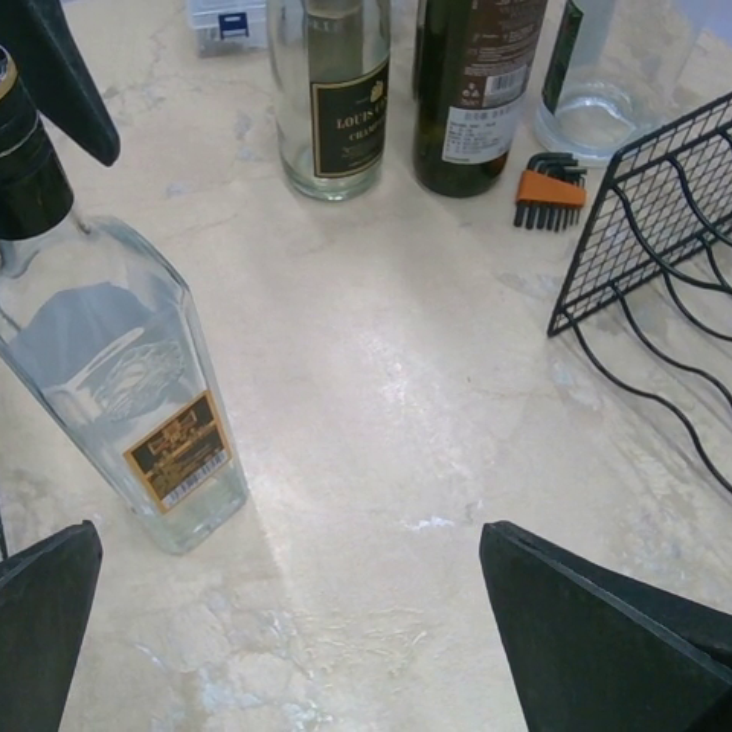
Sweeping your eyes across from the left edge, would the white label near (479,128) be seen before or after the midpoint?
after

On a centred gripper, which side is a bumper pad against the bottle near (84,313) least needed, left or right?
right

To move the gold-and-dark label near (182,453) to the centre of the picture, should it be slid right or left?
right

If the camera panned left, would the gold-and-dark label near (182,453)'s distance from the centre of the view grow?
no

With x increasing rightward in the image, would sorting the list [the bottle near (84,313), the white label near (479,128)] by ascending x leave it unchanged?
yes

If the only one of the white label near (479,128) and the bottle near (84,313) left unmoved is the one nearest the lens, is the white label near (479,128) left unmoved?
no

